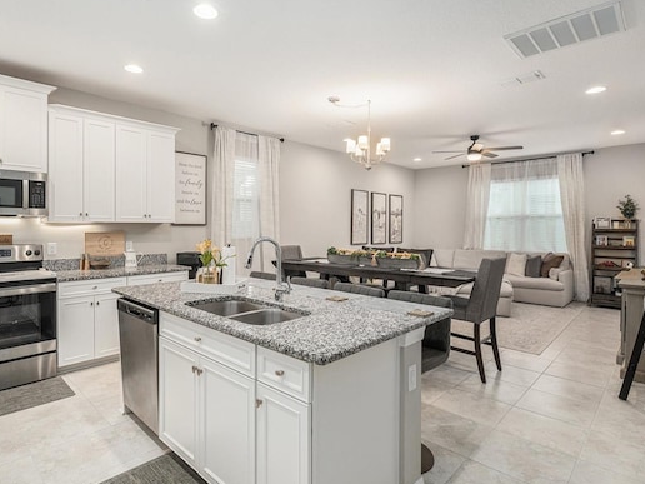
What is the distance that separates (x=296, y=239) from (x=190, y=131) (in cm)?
234

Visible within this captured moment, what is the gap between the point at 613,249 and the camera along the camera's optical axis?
22.7 ft

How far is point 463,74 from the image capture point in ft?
11.7

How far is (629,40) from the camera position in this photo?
2.99 meters

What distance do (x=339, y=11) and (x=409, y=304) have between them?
6.21ft

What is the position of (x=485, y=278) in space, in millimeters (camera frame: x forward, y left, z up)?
(3506, -1395, -312)

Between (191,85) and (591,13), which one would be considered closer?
(591,13)

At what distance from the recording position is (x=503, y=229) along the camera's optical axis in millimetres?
8045

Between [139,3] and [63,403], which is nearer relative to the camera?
[139,3]

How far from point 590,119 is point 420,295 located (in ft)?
13.4

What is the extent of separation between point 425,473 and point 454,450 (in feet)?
1.07

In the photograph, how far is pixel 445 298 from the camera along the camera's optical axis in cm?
273

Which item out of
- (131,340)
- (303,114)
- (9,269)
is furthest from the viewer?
(303,114)

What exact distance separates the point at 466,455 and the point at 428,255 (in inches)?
159

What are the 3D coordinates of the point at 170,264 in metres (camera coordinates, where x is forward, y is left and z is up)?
(4.58, 1.84, -0.27)

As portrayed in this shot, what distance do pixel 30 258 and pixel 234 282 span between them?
2.22 metres

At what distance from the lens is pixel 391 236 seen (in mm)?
8453

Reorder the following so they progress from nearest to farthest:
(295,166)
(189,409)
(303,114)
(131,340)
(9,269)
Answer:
(189,409) → (131,340) → (9,269) → (303,114) → (295,166)

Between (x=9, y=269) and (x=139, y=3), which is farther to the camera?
(x=9, y=269)

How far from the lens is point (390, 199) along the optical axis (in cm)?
836

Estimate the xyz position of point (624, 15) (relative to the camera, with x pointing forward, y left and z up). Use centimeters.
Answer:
(264, -191, 144)

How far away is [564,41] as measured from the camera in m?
2.98

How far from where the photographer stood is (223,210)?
4.97 meters
